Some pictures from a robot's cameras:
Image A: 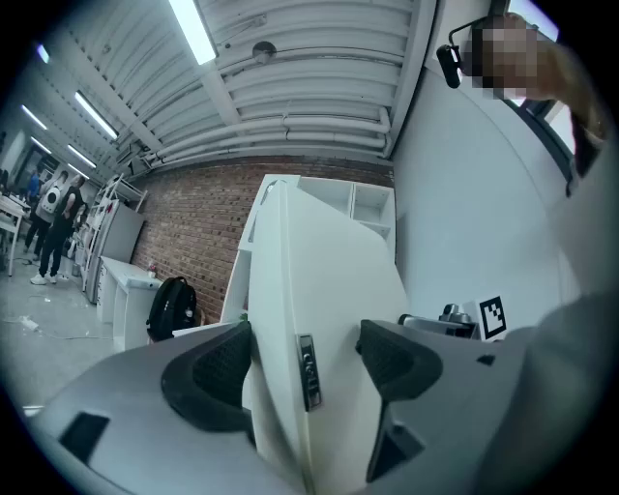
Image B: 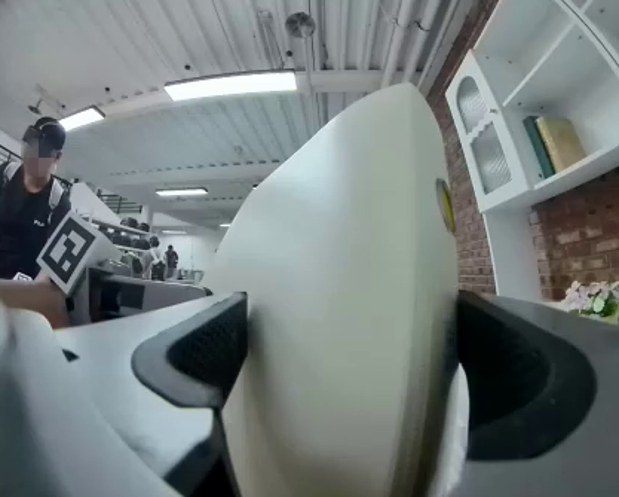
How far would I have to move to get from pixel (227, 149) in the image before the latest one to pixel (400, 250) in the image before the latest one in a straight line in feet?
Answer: 7.7 feet.
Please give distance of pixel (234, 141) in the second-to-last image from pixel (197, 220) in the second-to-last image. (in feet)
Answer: 3.5 feet.
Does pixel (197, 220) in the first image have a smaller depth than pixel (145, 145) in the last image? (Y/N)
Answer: Y.
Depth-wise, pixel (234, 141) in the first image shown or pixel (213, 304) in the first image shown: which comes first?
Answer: Pixel (213, 304) in the first image shown.
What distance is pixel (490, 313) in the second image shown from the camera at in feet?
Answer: 0.2 feet.
